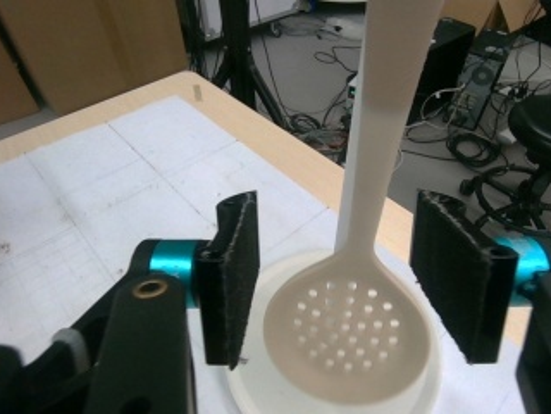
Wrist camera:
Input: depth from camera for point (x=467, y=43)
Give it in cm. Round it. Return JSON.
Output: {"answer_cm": 157}
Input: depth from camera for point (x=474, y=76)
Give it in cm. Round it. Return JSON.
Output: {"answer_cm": 150}
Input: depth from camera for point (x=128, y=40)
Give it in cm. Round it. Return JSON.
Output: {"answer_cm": 186}
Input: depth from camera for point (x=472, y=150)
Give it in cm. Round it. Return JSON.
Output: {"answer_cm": 159}
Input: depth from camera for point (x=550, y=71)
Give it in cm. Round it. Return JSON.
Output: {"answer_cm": 202}
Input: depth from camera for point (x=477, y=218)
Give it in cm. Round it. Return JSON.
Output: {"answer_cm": 132}
